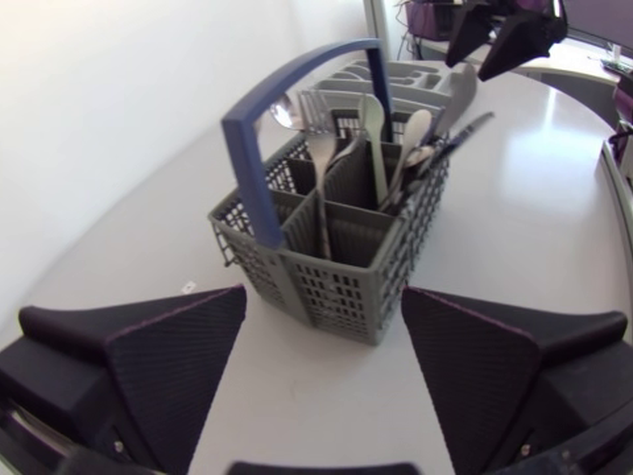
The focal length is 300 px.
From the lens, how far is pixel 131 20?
0.43 m

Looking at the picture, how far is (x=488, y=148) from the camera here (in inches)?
16.95

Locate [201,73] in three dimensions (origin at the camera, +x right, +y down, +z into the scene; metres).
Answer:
(-0.302, -0.417, 0.645)

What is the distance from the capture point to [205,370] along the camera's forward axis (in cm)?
7.4

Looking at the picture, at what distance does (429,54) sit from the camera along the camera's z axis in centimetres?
117.6

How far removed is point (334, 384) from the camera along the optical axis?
236mm

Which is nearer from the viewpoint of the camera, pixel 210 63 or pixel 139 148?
pixel 139 148

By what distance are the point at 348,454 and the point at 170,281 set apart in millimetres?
299

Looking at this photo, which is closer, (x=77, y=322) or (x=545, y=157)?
(x=77, y=322)

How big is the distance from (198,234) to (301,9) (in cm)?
90.4

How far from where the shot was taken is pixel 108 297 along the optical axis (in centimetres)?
36.2

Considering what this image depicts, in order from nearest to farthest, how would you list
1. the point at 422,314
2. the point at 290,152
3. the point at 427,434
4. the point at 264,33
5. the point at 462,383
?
the point at 462,383
the point at 422,314
the point at 427,434
the point at 290,152
the point at 264,33

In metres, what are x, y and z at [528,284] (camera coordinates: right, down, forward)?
(0.219, 0.053, 0.252)

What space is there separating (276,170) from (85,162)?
492 mm

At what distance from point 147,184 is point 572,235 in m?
0.78

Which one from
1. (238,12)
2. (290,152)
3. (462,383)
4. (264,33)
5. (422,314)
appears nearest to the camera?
(462,383)

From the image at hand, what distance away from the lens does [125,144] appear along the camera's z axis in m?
0.55

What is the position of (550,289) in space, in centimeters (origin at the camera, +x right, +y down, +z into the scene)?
(24.3, 6.0, 23.9)

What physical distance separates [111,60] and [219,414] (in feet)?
2.21

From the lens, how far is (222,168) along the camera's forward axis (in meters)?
0.55

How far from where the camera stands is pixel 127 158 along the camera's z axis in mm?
563

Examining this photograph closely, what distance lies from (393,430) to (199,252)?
0.32 metres

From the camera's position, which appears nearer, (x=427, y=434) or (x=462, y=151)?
(x=427, y=434)
